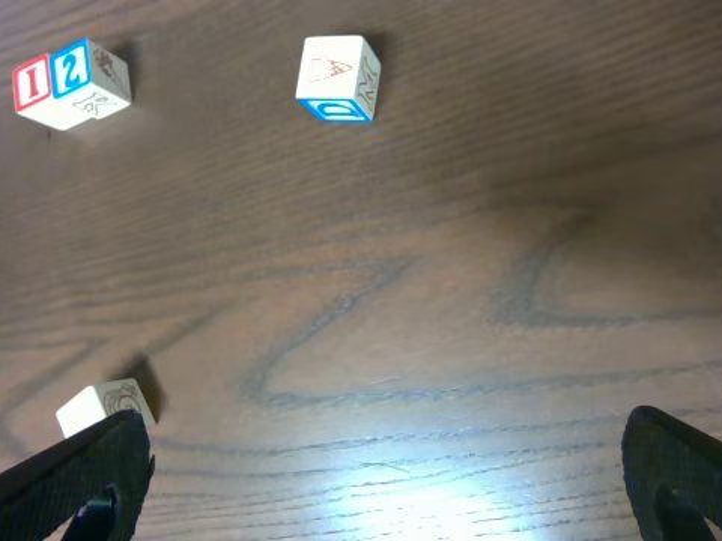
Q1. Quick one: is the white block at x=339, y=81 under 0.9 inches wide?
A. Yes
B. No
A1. B. No

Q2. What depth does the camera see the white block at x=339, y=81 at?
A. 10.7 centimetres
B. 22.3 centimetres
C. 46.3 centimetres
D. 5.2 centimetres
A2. B. 22.3 centimetres

